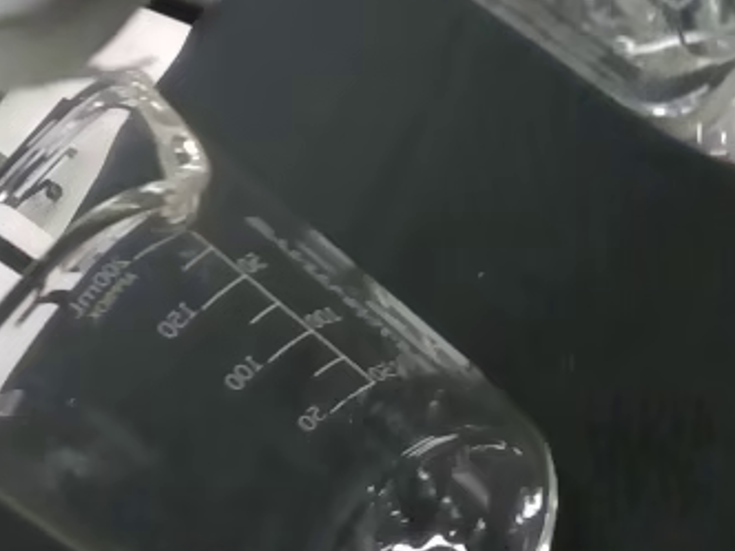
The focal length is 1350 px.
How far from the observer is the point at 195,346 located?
0.192m

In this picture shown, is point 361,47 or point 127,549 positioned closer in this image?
point 127,549

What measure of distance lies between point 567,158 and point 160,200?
136 mm

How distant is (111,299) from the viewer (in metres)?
0.182

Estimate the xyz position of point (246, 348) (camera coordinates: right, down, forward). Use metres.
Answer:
(-0.018, 0.011, 0.197)

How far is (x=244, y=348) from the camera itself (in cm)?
19.7

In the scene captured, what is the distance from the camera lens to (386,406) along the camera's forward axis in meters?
0.214

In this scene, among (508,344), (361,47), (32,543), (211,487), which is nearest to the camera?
(211,487)

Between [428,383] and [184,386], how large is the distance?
0.152 feet

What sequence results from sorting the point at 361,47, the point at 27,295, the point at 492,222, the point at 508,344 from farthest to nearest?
the point at 361,47
the point at 492,222
the point at 508,344
the point at 27,295

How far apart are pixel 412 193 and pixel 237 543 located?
0.504ft

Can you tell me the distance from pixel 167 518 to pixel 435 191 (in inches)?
6.05

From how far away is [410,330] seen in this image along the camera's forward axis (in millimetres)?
224

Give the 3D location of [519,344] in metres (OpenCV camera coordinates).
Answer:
(0.029, 0.013, 0.265)

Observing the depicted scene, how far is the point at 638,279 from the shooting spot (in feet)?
0.823

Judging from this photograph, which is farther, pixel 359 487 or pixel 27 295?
pixel 359 487

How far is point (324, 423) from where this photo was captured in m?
0.207

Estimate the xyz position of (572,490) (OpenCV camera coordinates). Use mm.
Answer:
(34, 35, 227)

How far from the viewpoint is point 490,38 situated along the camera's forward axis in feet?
1.204

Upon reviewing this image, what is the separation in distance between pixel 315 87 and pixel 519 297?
0.189 m

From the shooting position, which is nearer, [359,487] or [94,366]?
[94,366]

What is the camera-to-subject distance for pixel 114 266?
0.181 meters

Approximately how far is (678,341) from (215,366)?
0.083 meters
